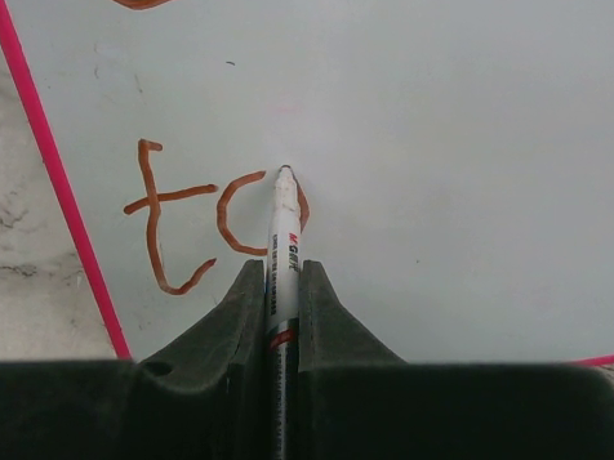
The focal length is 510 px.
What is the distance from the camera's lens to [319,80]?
6.69 inches

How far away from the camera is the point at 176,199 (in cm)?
18.6

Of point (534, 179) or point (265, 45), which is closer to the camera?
point (265, 45)

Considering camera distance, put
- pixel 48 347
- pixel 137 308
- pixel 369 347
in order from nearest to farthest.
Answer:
pixel 369 347, pixel 137 308, pixel 48 347

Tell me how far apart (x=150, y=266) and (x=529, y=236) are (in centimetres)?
15.8

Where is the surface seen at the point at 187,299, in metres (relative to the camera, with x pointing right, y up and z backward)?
(-0.049, -0.029, -0.210)

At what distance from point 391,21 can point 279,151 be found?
58 mm

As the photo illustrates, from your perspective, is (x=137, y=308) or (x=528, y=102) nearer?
(x=528, y=102)

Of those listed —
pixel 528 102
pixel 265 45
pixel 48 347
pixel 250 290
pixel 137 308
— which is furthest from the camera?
pixel 48 347

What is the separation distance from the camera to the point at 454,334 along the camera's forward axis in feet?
0.787

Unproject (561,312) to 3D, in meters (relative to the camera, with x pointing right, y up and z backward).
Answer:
(0.122, -0.039, -0.242)

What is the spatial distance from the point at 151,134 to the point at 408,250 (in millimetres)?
111

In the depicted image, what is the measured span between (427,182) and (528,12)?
68 mm

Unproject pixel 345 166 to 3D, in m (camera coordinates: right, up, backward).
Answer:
(0.014, 0.024, -0.188)

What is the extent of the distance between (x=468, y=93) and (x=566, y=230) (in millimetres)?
82

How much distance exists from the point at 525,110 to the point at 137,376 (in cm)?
18.5

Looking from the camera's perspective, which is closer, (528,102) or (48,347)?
(528,102)

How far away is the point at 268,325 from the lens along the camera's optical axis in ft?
0.315

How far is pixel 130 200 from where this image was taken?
7.25 inches

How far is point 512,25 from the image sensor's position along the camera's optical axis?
0.551 feet

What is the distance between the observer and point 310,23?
0.524 feet

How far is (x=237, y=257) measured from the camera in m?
0.203

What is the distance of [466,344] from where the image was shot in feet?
0.805
